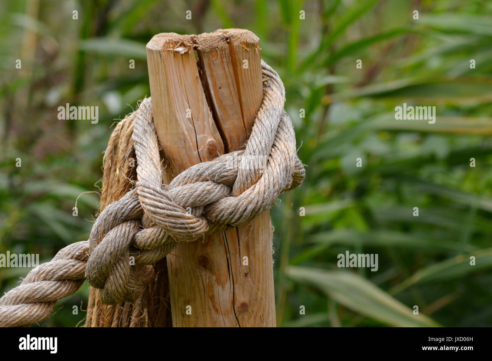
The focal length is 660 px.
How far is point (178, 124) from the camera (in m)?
0.53
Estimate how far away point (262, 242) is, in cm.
55.4
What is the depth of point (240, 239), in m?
0.54
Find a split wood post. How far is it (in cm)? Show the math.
Location: (203, 137)
Edge pixels: (198, 36), (228, 324)
Apparent size = sqrt((228 - 198)^2 + (324 - 36)^2) = 290 px
True size: about 23.7 cm
Depth = focal length * true size / apparent size = 660 * 23.7 / 290 = 53.9 cm
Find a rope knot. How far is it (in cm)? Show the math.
Location: (190, 197)
Edge pixels: (85, 274), (290, 124)
Apparent size = sqrt((290 - 85)^2 + (274 - 124)^2) = 254 px
True size: about 20.1 cm
Depth = focal length * true size / apparent size = 660 * 20.1 / 254 = 52.2 cm
